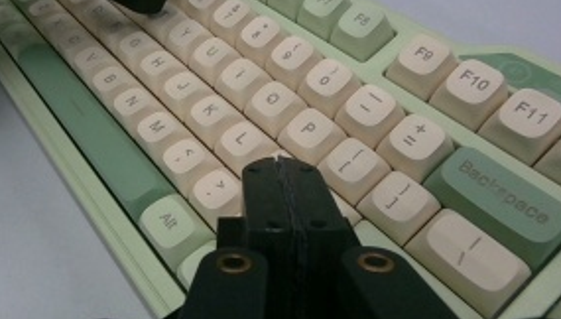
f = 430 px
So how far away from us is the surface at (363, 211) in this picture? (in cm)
Its depth is about 13.5 centimeters.

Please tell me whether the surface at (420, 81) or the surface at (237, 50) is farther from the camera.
Probably the surface at (237, 50).

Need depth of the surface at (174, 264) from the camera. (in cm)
13.0 centimeters or so.

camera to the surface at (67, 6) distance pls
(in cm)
Roughly 21.3 centimeters from the viewpoint.

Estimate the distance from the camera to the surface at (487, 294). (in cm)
Maybe 11.4 centimeters.

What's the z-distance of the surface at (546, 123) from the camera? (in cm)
Depth: 13.1 centimeters.

